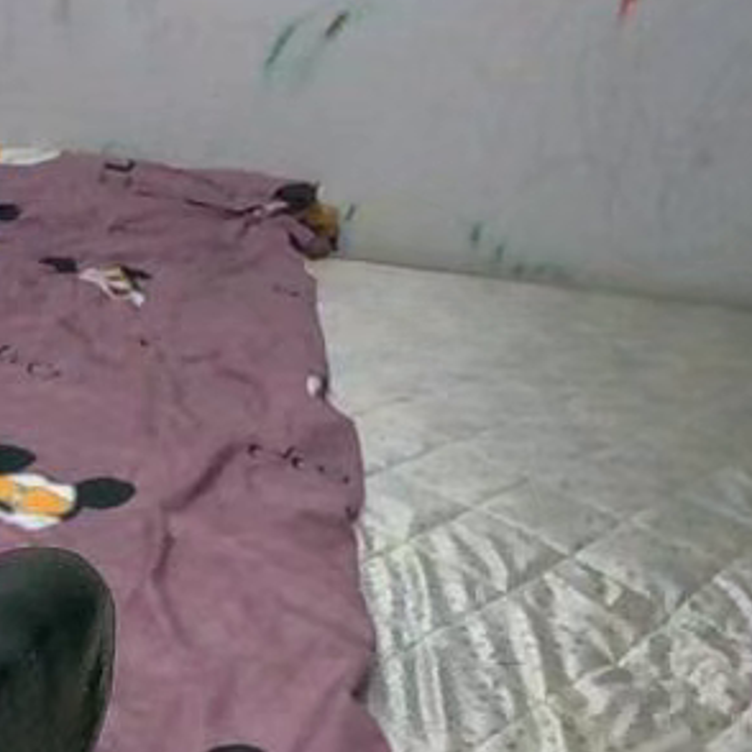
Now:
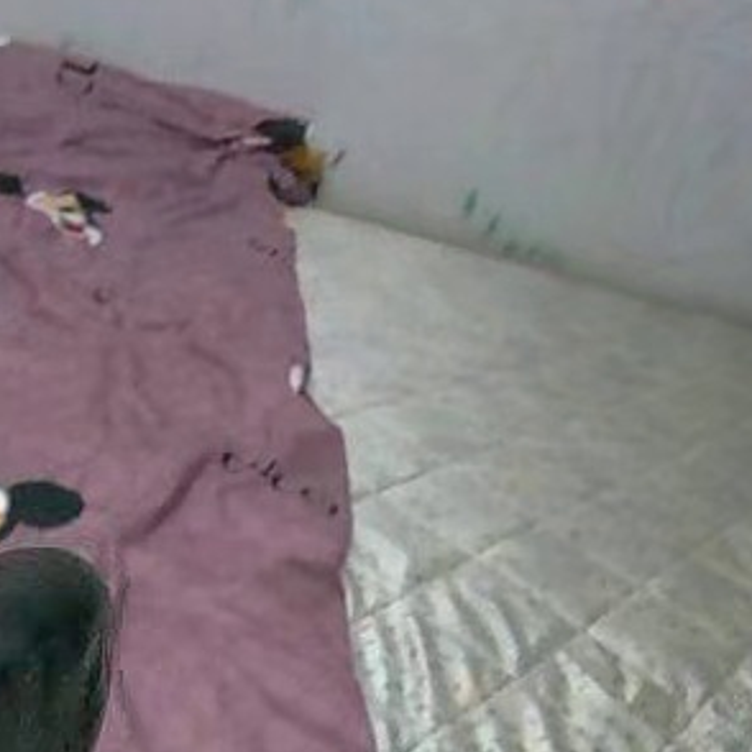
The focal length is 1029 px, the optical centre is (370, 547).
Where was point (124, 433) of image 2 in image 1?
[167, 437]
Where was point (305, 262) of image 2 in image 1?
[325, 301]
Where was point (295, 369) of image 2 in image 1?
[311, 379]
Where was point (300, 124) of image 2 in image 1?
[311, 186]
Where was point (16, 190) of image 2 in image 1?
[72, 269]
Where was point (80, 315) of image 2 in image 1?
[128, 356]
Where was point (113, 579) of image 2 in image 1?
[159, 539]
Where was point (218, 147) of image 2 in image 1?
[243, 215]
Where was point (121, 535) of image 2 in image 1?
[163, 507]
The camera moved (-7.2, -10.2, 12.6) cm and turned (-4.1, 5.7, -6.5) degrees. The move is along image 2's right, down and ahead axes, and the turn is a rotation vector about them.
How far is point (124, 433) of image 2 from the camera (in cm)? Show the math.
Match in image 1: (167, 437)
Lens distortion: small
Without the rotation = (167, 437) rotated by (4.1, -5.7, 6.5) degrees = (74, 329)
Parallax in y = 329 - 433 = -104 px
Pixels from centre = 329 - 547 = -218 px
Depth = (focal length * move down - pixels from centre * move ahead) / parallax = (1029 * (-10.2) - (-218) * 12.6) / (-104) = (-10495.8 - (-2746.8)) / (-104) = -7749 / (-104) = 74.5 cm
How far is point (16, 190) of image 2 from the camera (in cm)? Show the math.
Match in image 1: (72, 269)
Lens distortion: small
Without the rotation = (72, 269) rotated by (4.1, -5.7, 6.5) degrees = (-11, 137)
Parallax in y = 137 - 190 = -53 px
Pixels from centre = 137 - 547 = -410 px
Depth = (focal length * move down - pixels from centre * move ahead) / parallax = (1029 * (-10.2) - (-410) * 12.6) / (-53) = (-10495.8 - (-5166)) / (-53) = -5329.8 / (-53) = 100.6 cm
